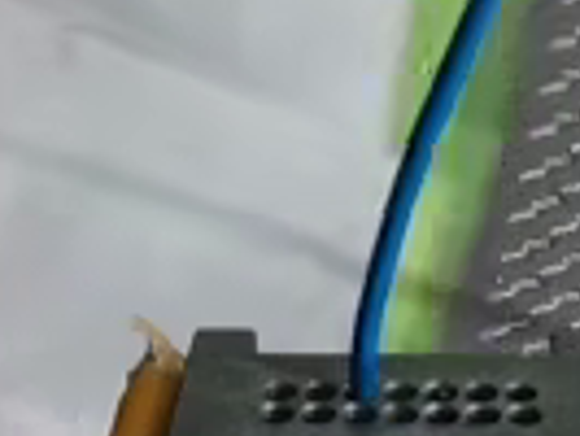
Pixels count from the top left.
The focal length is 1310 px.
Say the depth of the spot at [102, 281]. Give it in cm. 70.6 centimetres.
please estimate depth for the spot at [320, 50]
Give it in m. It's roughly 0.598 metres from the lens.
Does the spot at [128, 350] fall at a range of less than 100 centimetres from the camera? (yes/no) yes
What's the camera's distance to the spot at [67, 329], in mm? Somewhere near 729 millimetres.
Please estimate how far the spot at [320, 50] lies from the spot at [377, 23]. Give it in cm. Somewhere around 3.1 centimetres.
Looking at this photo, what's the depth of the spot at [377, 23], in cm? Approximately 58.1 centimetres.
